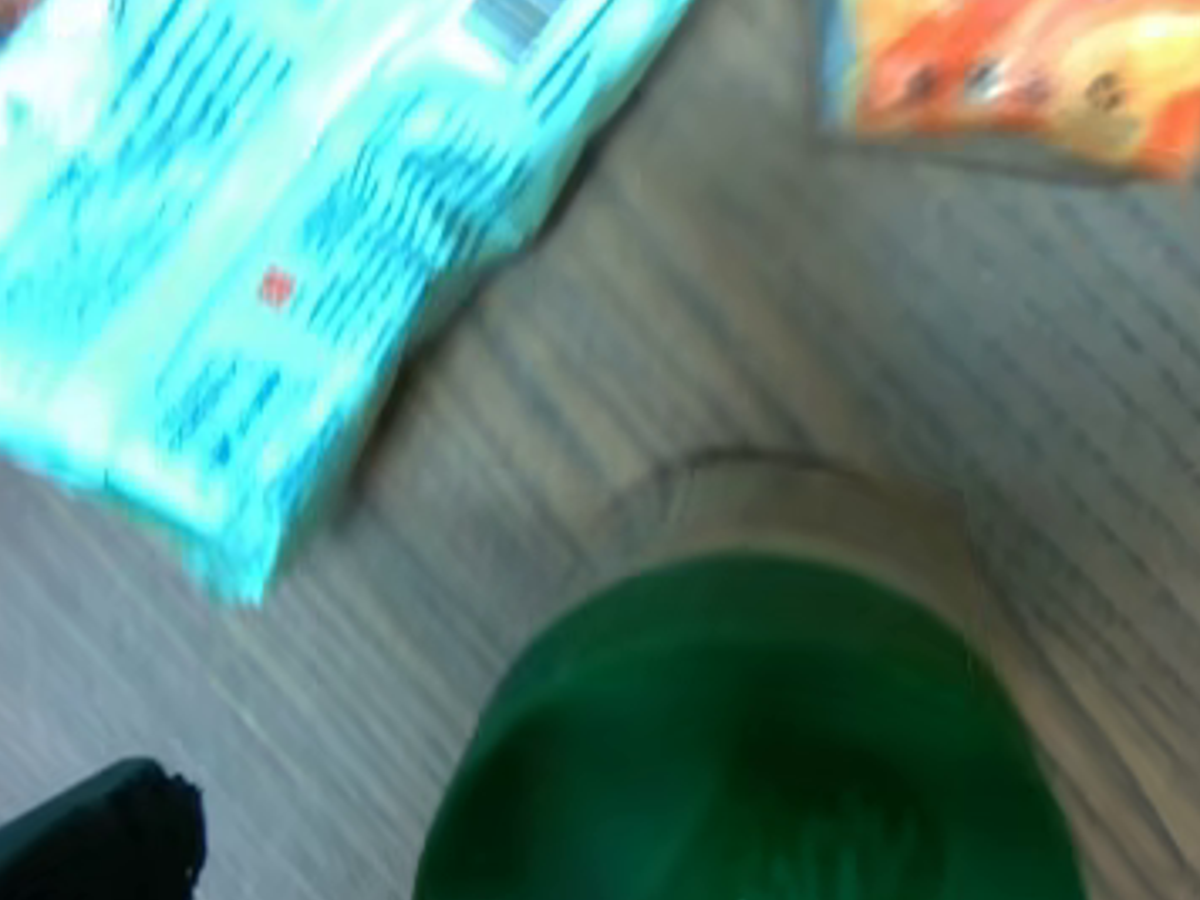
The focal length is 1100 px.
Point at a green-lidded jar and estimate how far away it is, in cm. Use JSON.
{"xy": [753, 837], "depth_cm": 10.1}
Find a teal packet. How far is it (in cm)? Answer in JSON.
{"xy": [264, 136], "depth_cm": 15.6}
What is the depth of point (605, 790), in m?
0.102
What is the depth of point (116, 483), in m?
0.152
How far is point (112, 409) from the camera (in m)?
0.151
